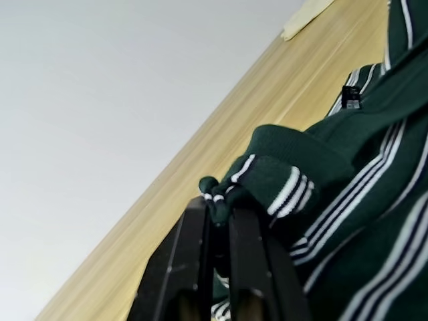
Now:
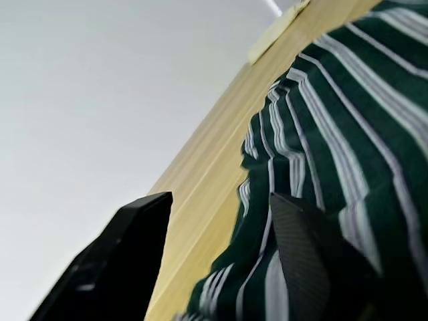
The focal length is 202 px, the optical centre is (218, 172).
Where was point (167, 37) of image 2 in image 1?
[196, 9]
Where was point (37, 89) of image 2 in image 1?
[46, 57]
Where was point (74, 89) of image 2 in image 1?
[88, 61]
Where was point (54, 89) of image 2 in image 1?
[66, 59]
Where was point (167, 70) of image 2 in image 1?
[192, 48]
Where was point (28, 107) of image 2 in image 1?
[36, 76]
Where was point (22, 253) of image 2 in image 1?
[24, 237]
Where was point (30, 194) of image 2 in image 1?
[35, 174]
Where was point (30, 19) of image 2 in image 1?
out of view
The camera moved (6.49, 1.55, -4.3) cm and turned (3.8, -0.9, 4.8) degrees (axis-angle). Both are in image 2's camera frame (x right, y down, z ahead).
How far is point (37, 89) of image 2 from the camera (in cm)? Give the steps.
Match in image 1: (46, 57)
Lens distortion: small
With the camera's turn undone = (46, 57) rotated by (-3.8, 0.9, -4.8) degrees = (49, 89)
Disparity in x = 49 - 37 = 12 px
Pixels from centre = 49 - 218 = -169 px
Depth = (focal length * move right - pixels from centre * move ahead) / disparity = (202 * 6.49 - (-169) * (-4.3)) / 12 = (1310.98 - 726.7) / 12 = 584.28 / 12 = 48.7 cm
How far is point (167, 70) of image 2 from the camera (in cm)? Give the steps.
Match in image 1: (192, 48)
Lens distortion: small
With the camera's turn undone = (192, 48) rotated by (-3.8, 0.9, -4.8) degrees = (187, 68)
Disparity in x = 187 - 167 = 20 px
Pixels from centre = 187 - 218 = -31 px
Depth = (focal length * move right - pixels from centre * move ahead) / disparity = (202 * 6.49 - (-31) * (-4.3)) / 20 = (1310.98 - 133.3) / 20 = 1177.68 / 20 = 58.9 cm
